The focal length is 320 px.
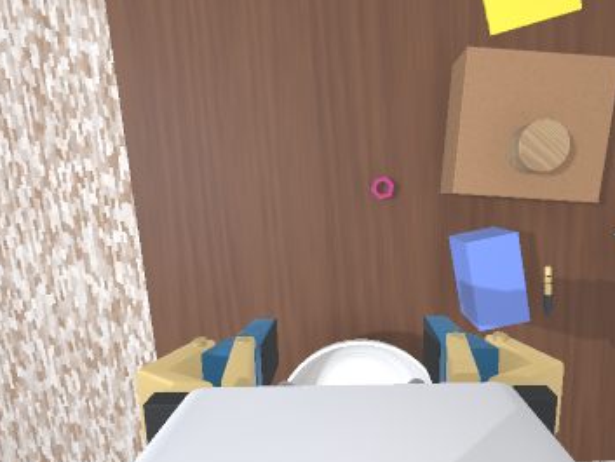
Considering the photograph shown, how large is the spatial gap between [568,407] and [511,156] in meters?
0.288

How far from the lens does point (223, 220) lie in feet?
1.097

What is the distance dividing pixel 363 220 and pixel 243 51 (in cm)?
19.5

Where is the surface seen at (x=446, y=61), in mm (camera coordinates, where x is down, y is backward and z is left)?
(-160, -287, -135)

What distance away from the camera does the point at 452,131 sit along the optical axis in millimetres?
274

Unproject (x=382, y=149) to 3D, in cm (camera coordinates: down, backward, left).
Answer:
(-8.0, -30.4, -7.7)

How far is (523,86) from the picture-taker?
243 millimetres

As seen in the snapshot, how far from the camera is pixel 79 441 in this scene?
1.206m

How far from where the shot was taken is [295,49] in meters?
0.306

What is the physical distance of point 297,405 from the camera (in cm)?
7.0

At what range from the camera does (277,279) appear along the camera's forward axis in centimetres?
33.3

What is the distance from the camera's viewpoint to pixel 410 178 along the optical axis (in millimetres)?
304
